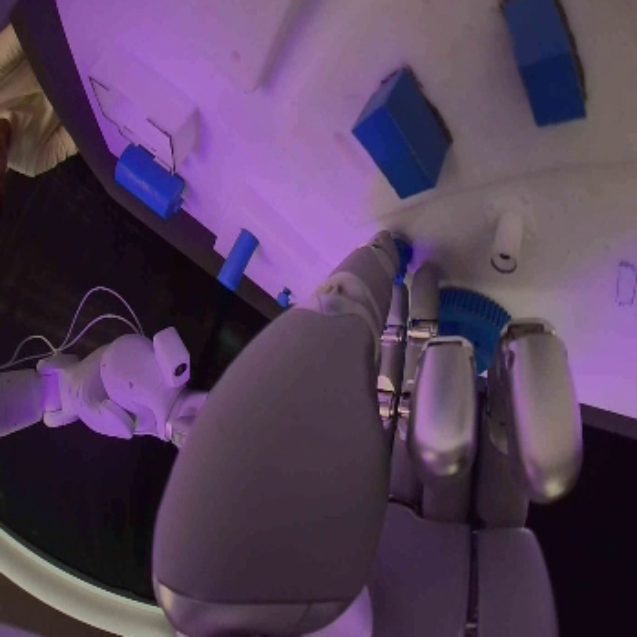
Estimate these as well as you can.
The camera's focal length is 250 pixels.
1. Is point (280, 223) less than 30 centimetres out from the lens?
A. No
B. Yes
B.
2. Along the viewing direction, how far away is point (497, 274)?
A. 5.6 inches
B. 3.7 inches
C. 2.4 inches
B.
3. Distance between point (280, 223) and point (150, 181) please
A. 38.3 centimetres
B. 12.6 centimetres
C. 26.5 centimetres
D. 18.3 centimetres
B.
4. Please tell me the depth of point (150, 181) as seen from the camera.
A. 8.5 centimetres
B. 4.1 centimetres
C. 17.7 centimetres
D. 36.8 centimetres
C.
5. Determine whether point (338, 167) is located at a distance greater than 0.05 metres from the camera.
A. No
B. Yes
B.
